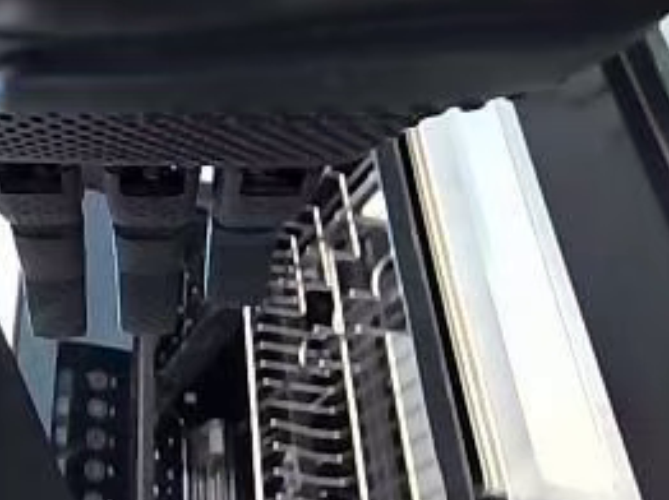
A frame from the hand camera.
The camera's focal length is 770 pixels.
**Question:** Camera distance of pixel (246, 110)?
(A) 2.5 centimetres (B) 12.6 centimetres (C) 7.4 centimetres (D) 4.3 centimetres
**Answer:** C

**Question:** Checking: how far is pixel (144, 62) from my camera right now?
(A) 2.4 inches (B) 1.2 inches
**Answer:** A

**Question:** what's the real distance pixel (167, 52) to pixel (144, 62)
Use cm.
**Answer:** 0.2 centimetres

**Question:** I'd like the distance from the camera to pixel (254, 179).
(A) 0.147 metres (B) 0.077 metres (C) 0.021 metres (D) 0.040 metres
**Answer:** A

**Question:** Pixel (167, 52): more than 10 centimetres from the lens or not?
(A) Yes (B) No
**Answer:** B

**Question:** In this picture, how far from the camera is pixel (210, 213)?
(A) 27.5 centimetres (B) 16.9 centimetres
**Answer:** B

